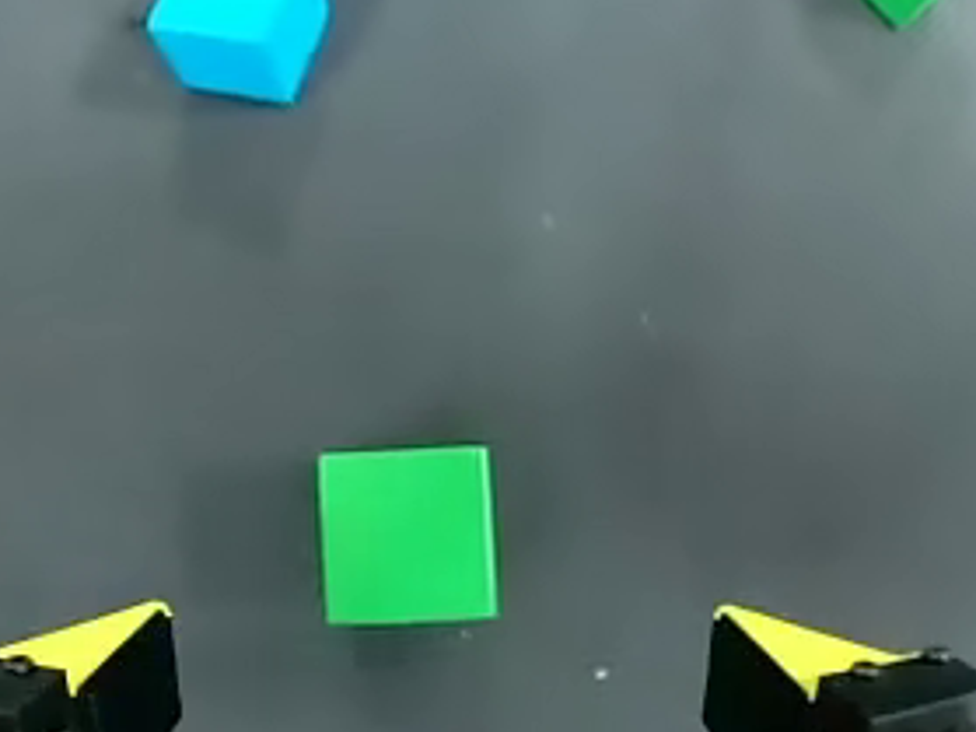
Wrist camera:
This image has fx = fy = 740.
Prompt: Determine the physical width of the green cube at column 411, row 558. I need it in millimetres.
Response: About 29 millimeters.

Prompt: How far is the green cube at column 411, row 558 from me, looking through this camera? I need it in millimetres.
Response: I'd say 122 millimeters.

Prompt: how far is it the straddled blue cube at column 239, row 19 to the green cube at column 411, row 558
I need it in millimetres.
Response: Looks like 116 millimeters.

